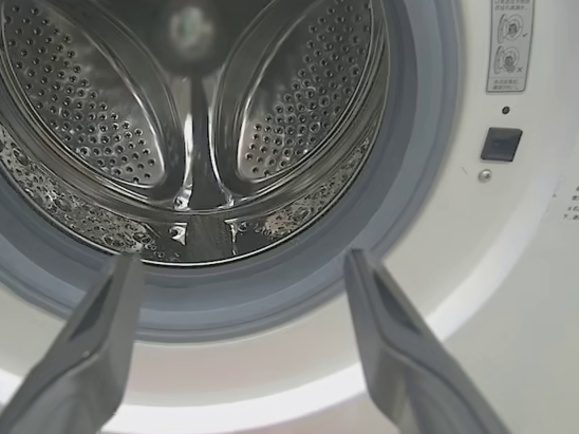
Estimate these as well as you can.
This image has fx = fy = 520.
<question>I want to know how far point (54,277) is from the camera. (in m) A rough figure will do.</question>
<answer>0.33 m.</answer>
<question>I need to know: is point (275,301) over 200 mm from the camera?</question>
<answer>Yes.</answer>
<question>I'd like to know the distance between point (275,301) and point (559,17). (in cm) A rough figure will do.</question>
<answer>24 cm.</answer>
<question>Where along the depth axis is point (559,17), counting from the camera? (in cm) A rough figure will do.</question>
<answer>27 cm.</answer>
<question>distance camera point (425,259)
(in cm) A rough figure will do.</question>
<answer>34 cm.</answer>
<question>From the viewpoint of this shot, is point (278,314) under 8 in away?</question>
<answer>No.</answer>
